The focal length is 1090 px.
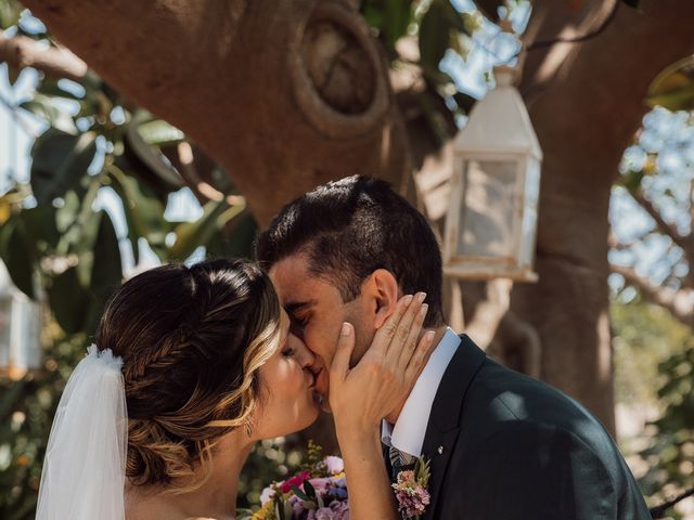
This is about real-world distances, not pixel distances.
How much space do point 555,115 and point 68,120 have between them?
2.77 metres

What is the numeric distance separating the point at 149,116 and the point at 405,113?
1312 mm

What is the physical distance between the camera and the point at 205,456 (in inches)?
110

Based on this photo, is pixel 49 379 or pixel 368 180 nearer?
pixel 368 180

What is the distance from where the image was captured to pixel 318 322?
278 cm

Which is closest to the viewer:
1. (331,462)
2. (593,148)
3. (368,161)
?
(331,462)

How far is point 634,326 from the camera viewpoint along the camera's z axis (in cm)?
2744

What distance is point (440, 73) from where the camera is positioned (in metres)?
5.48

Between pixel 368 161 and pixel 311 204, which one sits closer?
pixel 311 204

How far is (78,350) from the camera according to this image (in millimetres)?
8578

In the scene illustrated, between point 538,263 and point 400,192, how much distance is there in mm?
1539

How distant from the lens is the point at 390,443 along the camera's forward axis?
2729 mm

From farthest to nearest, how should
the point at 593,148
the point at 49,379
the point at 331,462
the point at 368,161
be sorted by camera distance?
the point at 49,379, the point at 593,148, the point at 368,161, the point at 331,462

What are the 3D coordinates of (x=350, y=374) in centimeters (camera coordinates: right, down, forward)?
(1, 27, 258)

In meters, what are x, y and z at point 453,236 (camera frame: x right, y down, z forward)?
(0.37, -0.08, 3.81)

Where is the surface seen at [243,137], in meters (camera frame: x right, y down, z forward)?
(-0.35, -0.41, 3.65)

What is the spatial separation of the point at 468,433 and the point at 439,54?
10.9 feet

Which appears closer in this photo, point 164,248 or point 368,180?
point 368,180

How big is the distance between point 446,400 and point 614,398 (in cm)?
298

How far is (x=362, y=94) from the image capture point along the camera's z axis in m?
3.67

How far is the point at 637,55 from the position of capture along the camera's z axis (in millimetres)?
4824

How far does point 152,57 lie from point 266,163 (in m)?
0.58

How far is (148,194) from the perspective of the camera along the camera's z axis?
554 centimetres
